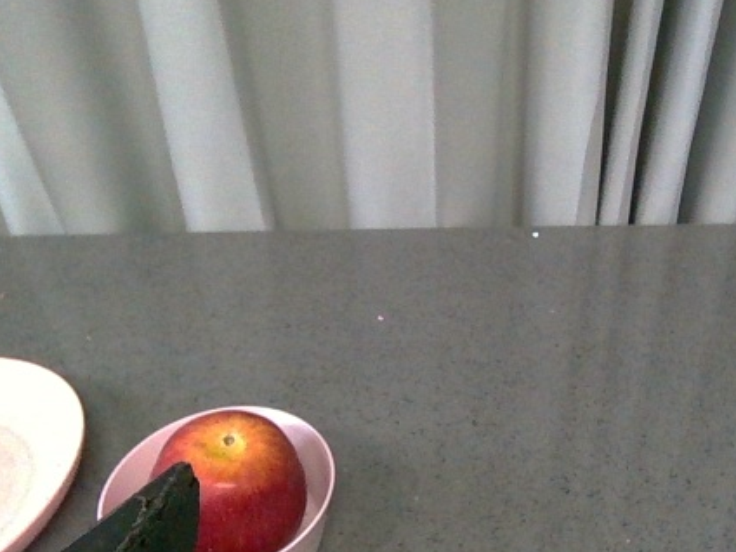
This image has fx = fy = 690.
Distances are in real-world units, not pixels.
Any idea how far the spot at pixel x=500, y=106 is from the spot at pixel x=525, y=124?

Approx. 1.2 inches.

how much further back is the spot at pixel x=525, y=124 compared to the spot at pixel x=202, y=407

Approx. 7.6 inches.

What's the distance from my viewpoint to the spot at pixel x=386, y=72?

Approx. 25.6 inches.

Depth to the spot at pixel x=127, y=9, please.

Approx. 25.9 inches.

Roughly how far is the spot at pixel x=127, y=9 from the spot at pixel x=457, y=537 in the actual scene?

Approx. 21.6 inches.

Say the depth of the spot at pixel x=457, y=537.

Approx. 14.5 inches.

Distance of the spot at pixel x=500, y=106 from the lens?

Approx. 26.5 inches.

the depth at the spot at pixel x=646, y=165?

Approx. 26.4 inches.

